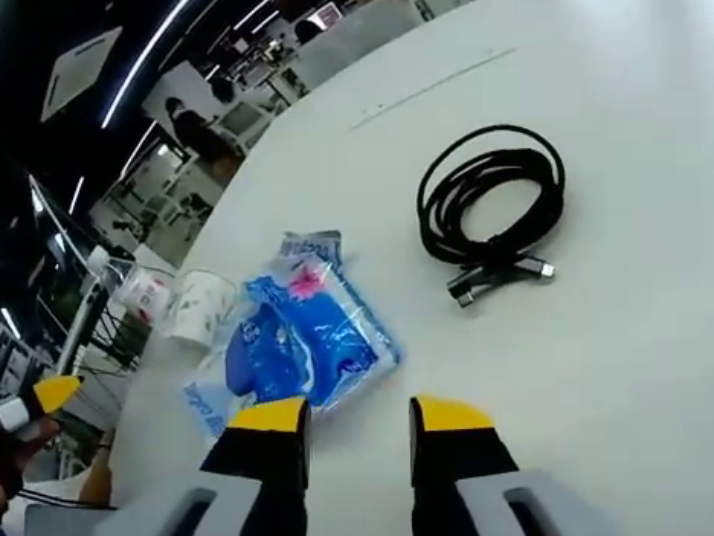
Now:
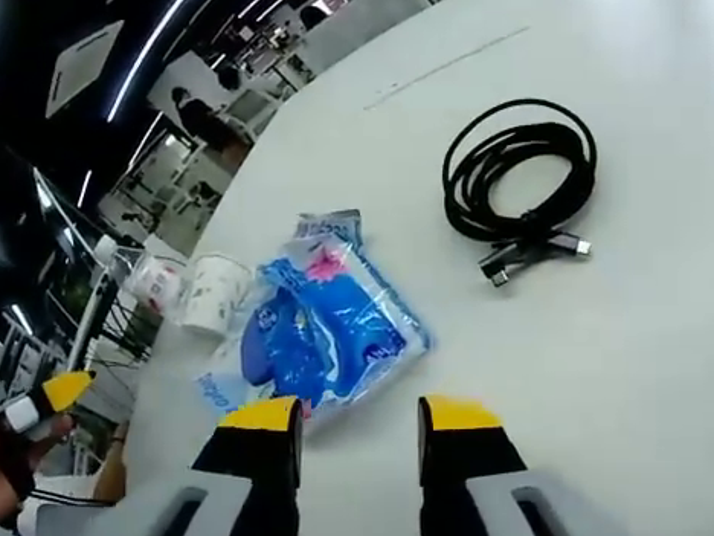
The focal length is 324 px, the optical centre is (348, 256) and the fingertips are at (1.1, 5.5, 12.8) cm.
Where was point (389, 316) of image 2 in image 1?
[363, 333]
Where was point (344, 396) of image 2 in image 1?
[318, 405]
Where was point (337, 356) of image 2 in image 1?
[313, 369]
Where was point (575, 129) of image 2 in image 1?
[546, 154]
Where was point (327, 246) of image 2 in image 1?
[308, 265]
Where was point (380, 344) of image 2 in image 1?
[354, 358]
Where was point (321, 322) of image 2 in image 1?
[299, 338]
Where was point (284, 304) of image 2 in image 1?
[267, 319]
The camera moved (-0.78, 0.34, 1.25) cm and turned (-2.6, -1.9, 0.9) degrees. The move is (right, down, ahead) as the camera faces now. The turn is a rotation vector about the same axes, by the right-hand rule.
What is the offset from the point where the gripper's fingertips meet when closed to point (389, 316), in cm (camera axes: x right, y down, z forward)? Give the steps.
Match in image 1: (363, 333)
Lens distortion: too large to triangulate
Depth by eye ≈ 18.4 cm
Right of the camera = (x - centre x) * depth / focal length = (389 - 348) * 18.4 / 324 = 2.3 cm
Down from the camera = (y - centre y) * depth / focal length = (316 - 256) * 18.4 / 324 = 3.4 cm
From the fingertips = (right, down, depth) - fingertips = (2.3, 3.4, 18.4) - (1.1, 5.5, 12.8) = (1.2, -2.1, 5.6) cm
Between the fingers? no
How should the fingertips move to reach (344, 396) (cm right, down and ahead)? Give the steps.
Match in image 1: (318, 405)
Lens distortion: too large to triangulate
Depth by eye ≈ 14.8 cm
Right of the camera ≈ -0.2 cm
Down from the camera ≈ 6.8 cm
From the fingertips = (right, down, depth) - fingertips = (-0.2, 6.8, 14.8) - (1.1, 5.5, 12.8) = (-1.3, 1.3, 2.0) cm
Between the fingers? no
